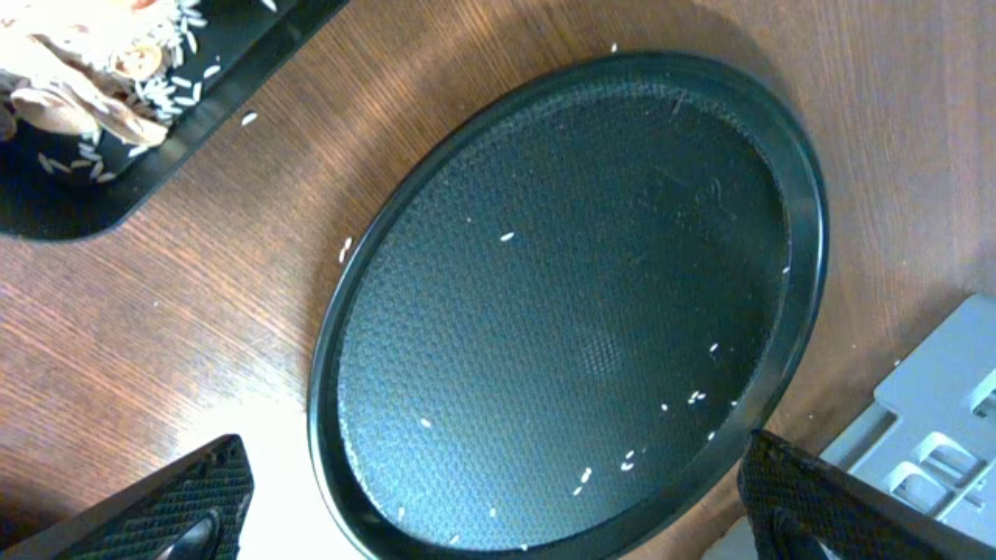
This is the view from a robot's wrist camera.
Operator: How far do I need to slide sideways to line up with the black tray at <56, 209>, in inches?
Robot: Left: 5.8 in
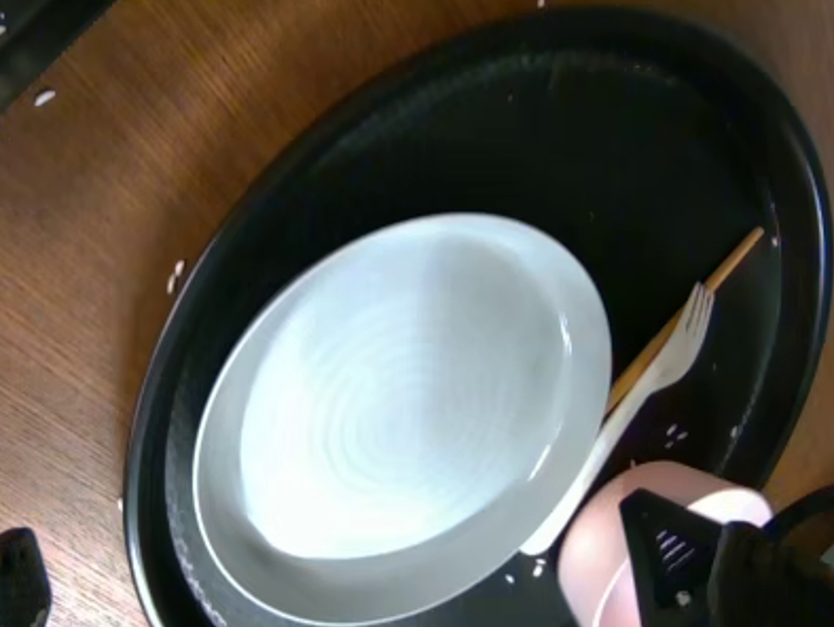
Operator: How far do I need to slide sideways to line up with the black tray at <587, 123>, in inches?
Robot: Right: 3.2 in
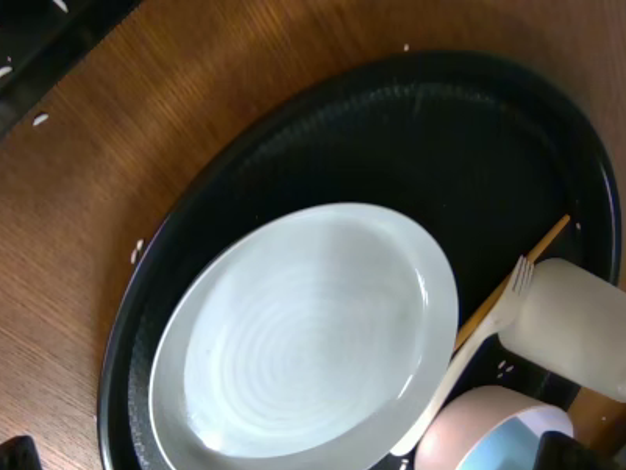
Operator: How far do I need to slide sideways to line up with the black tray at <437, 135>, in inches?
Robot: Right: 3.1 in
